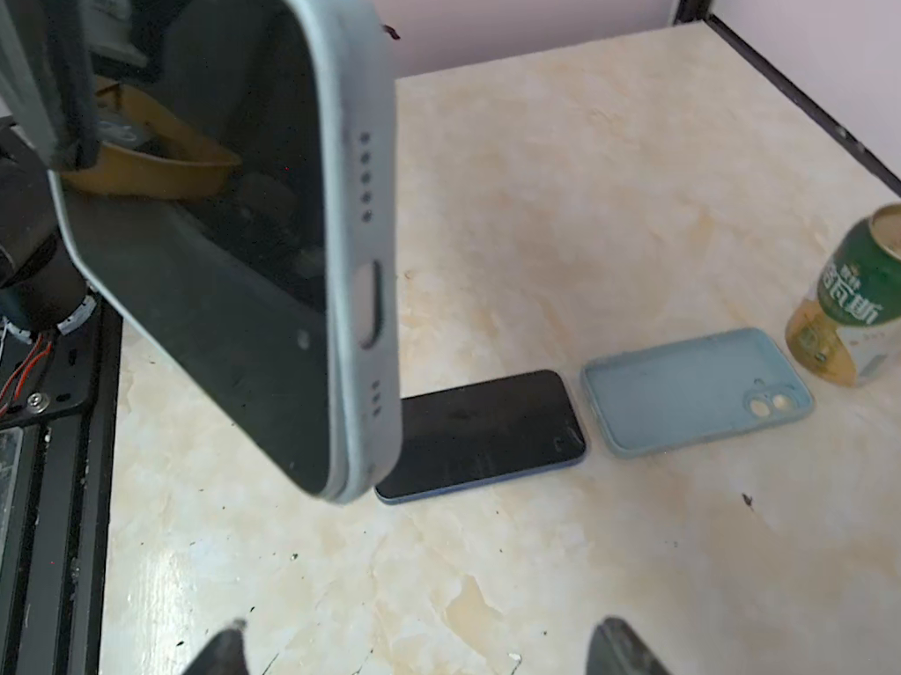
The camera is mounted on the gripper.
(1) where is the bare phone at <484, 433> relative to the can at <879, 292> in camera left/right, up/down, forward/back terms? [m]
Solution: 0.238 metres left, 0.090 metres down, 0.048 metres forward
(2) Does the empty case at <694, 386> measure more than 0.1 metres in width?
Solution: No
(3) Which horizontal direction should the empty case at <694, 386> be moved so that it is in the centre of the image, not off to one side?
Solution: Left
